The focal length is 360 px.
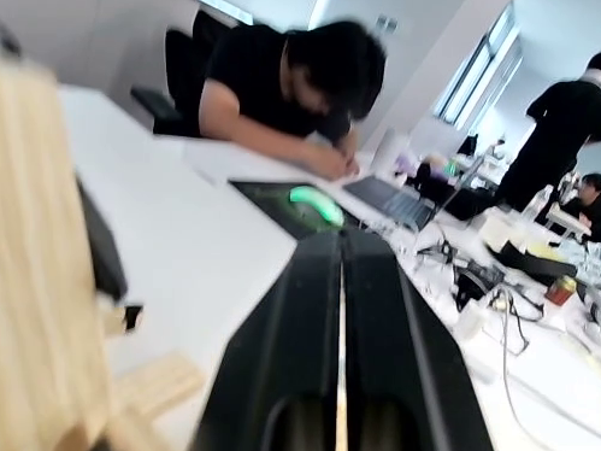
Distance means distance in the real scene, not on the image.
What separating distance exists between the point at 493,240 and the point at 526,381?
2.494ft

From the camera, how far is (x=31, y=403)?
9.5cm

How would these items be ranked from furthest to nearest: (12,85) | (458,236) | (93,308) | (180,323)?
1. (458,236)
2. (180,323)
3. (93,308)
4. (12,85)

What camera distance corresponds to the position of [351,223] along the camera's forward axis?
0.807 meters

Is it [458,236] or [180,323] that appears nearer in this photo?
[180,323]

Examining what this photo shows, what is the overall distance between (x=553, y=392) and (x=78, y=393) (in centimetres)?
65.3

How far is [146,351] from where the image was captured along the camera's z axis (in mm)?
324

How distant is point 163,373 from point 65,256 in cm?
24.2

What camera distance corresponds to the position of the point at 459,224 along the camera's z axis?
123.9 centimetres

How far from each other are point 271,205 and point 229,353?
0.653 meters

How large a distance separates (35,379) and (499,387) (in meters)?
0.551

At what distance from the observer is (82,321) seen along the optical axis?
104mm

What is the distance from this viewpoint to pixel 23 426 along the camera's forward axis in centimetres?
9.4

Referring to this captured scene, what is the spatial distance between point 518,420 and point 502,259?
0.681m

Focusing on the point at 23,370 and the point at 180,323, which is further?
the point at 180,323

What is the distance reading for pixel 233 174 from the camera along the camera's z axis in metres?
0.768

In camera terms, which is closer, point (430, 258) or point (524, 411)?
point (524, 411)

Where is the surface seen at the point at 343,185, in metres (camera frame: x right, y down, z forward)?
(0.124, -0.114, 1.028)

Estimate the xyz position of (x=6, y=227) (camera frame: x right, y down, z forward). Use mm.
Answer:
(-63, 0, 85)

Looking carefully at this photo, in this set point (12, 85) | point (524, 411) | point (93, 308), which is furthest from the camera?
point (524, 411)

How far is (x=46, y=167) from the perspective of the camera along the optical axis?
91 mm

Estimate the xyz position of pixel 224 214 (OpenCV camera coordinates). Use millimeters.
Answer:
(-121, -18, 599)

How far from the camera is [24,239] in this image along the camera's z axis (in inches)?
3.48
